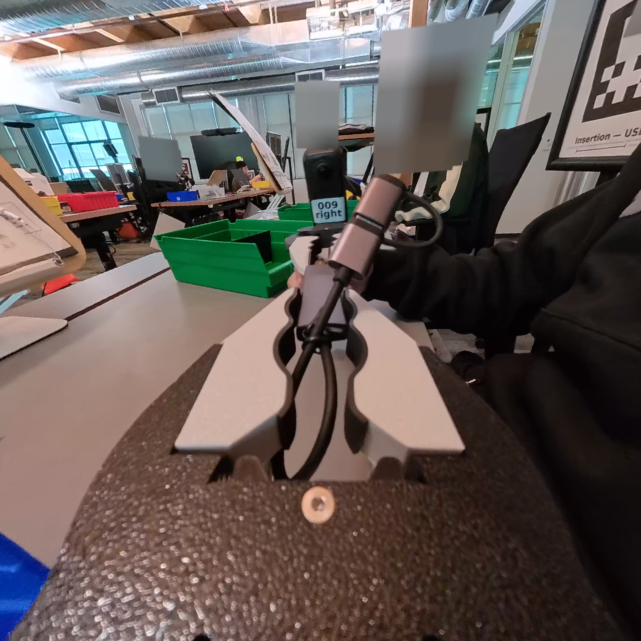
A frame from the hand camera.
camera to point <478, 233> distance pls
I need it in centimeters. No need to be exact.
112
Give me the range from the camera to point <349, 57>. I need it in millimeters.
4824
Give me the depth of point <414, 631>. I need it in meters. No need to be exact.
0.04
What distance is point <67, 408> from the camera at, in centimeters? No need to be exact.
28
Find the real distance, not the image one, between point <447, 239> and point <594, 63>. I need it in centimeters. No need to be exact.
59
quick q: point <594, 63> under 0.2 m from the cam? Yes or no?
No.
